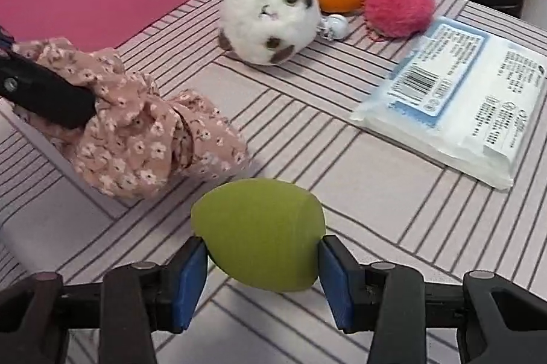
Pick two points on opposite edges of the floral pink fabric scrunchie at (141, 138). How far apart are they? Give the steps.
True span: about 5.2 cm
Edge pixels: (90, 184), (146, 75)
Span in the image = sqrt((146 - 90)^2 + (184 - 75)^2) = 123 px
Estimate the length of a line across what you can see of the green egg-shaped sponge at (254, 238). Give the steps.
True span: about 3.5 cm
Edge pixels: (247, 284), (265, 179)
Span in the image = sqrt((265 - 247)^2 + (284 - 179)^2) = 107 px
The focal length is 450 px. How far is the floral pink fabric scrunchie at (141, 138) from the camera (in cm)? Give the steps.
Distance from the camera = focal length * true span / span in the image = 450 * 5.2 / 123 = 19.0 cm
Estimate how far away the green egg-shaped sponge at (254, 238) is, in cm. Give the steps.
Distance from the camera = focal length * true span / span in the image = 450 * 3.5 / 107 = 14.7 cm
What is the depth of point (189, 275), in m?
0.114
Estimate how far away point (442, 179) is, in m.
0.237
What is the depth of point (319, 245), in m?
0.140
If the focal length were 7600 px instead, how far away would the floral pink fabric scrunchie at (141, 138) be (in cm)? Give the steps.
Distance from the camera = focal length * true span / span in the image = 7600 * 5.2 / 123 = 321.3 cm
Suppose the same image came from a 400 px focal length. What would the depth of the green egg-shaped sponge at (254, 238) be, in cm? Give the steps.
Distance from the camera = focal length * true span / span in the image = 400 * 3.5 / 107 = 13.1 cm
